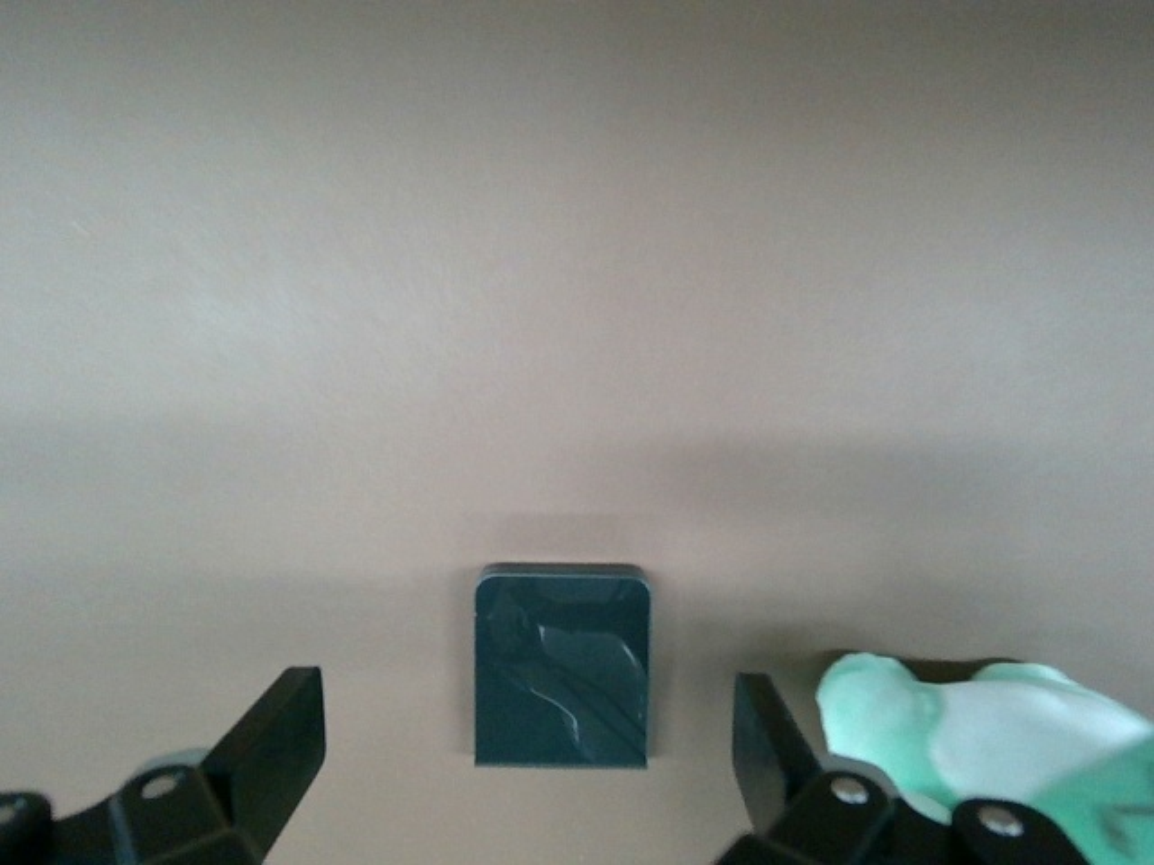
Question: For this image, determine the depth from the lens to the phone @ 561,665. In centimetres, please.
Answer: ~29.1 centimetres.

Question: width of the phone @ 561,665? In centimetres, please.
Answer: ~7.2 centimetres.

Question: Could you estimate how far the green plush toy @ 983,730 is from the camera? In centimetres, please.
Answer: ~22.9 centimetres.

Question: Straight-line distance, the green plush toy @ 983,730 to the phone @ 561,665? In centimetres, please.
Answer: ~15.5 centimetres.

